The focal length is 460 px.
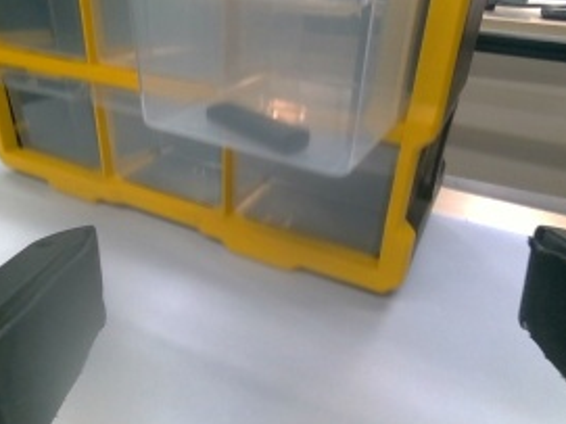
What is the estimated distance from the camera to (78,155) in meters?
0.400

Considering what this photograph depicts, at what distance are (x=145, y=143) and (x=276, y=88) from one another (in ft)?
0.637

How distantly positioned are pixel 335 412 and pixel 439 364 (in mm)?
70

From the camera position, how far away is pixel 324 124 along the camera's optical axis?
0.192 metres

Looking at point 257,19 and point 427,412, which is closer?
point 257,19

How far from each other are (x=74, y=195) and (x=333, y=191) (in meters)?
0.244

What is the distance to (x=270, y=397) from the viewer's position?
9.21 inches

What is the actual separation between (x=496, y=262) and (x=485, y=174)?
124.1cm

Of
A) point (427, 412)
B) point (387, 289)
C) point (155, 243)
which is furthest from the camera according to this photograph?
point (155, 243)

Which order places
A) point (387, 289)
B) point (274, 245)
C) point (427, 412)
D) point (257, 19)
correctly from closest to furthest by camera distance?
point (257, 19) → point (427, 412) → point (387, 289) → point (274, 245)

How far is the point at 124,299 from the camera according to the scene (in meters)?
0.290

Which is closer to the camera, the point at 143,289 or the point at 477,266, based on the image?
the point at 143,289

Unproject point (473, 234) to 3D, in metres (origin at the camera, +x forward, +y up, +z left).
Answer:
(0.380, -0.019, -0.157)

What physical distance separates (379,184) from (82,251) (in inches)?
8.66

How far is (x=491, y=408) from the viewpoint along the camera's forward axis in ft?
0.769

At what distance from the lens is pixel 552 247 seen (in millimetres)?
87

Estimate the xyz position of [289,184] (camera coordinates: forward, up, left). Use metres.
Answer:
(0.314, 0.019, -0.004)

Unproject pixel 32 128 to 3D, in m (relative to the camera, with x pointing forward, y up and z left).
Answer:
(0.413, 0.078, 0.233)

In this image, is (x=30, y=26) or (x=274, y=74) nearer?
(x=274, y=74)

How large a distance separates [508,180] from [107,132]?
138.6 centimetres

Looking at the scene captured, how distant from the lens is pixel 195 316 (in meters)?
0.281

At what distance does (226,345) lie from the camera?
0.862 ft

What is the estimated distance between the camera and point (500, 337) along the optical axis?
0.278 m
